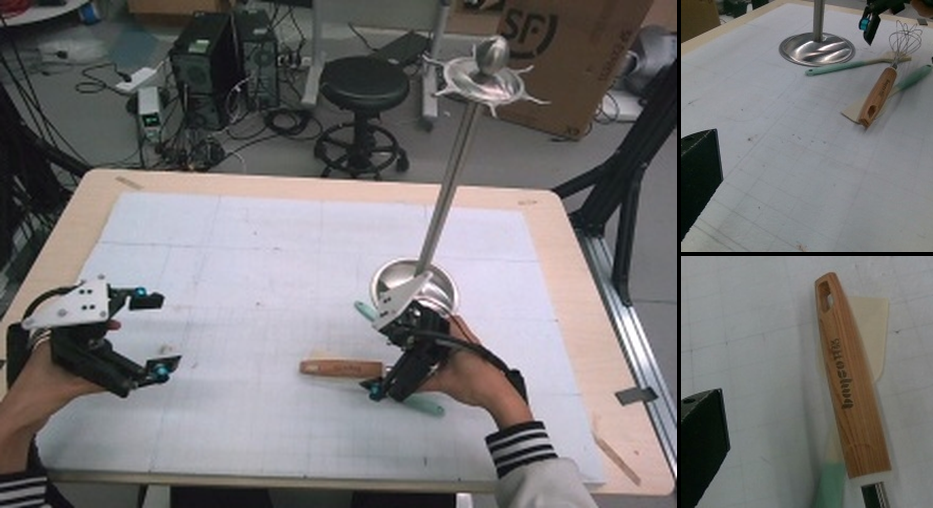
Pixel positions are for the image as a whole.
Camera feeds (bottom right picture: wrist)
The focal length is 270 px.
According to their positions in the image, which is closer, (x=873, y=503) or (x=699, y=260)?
(x=873, y=503)

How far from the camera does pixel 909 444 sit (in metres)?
0.145

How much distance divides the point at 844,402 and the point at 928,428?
0.054 metres

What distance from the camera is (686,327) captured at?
188 mm

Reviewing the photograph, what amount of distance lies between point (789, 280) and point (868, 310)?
5.9 centimetres

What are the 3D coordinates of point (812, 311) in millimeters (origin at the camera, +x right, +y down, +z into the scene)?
(4, -46, 180)

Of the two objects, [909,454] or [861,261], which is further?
[861,261]

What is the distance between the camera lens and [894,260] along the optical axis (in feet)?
0.606

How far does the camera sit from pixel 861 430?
12.4cm

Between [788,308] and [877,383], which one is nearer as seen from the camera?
[877,383]

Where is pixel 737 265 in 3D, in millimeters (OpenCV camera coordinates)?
(-49, -84, 200)

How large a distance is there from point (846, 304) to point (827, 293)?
0.058 feet

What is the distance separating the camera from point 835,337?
0.474 feet

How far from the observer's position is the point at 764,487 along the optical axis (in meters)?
0.149

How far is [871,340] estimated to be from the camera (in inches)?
6.58

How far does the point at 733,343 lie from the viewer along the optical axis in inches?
7.09

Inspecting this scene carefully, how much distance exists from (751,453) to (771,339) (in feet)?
0.235

